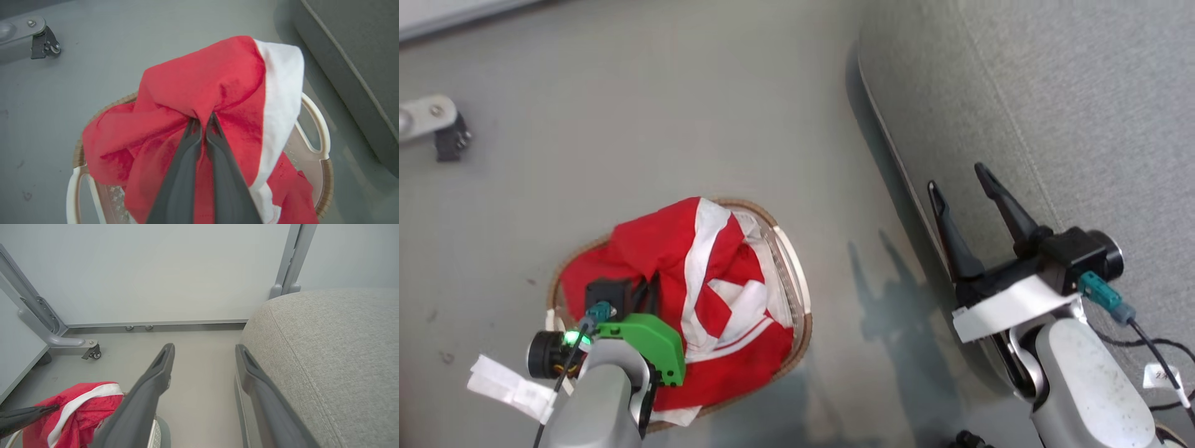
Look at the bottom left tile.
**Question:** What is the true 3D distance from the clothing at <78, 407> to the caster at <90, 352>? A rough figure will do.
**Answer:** 45 centimeters

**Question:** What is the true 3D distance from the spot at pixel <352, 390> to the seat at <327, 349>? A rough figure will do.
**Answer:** 6 centimeters

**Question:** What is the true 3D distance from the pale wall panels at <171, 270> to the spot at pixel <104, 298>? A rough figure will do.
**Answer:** 31 centimeters

